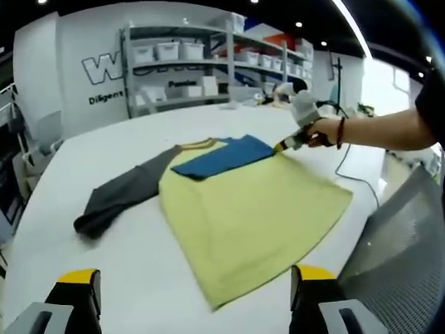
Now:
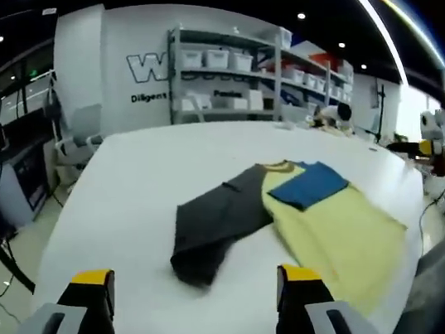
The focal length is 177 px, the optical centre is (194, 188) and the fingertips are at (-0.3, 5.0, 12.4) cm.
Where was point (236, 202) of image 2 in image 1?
[140, 179]
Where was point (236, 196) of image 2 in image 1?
[142, 175]
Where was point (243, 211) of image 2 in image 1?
[142, 186]
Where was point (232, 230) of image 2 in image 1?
[122, 201]
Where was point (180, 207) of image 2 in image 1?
[95, 190]
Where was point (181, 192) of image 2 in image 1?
[106, 177]
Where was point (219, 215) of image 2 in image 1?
[119, 191]
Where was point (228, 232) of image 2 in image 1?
[117, 202]
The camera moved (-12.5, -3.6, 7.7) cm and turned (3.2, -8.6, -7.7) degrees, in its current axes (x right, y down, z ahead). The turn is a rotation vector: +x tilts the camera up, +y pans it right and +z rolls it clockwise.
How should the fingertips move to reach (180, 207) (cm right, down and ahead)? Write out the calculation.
Same point in image 1: (95, 190)
Lens distortion: too large to triangulate
Depth by eye ≈ 31.1 cm
Right of the camera ≈ -2.6 cm
Down from the camera ≈ 3.4 cm
Offset = (right, down, depth) - fingertips = (-2.6, 3.4, 31.1) - (-0.3, 5.0, 12.4) = (-2.3, -1.6, 18.7) cm
Between the fingers? no
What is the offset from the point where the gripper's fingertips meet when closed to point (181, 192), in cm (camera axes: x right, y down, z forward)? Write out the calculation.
Same point in image 1: (106, 177)
Lens distortion: too large to triangulate
Depth by eye ≈ 36.5 cm
Right of the camera = (x - centre x) × depth / focal length = (181 - 194) × 36.5 / 177 = -2.7 cm
Down from the camera = (y - centre y) × depth / focal length = (192 - 188) × 36.5 / 177 = 0.8 cm
Offset = (right, down, depth) - fingertips = (-2.7, 0.8, 36.5) - (-0.3, 5.0, 12.4) = (-2.4, -4.2, 24.1) cm
Between the fingers? no
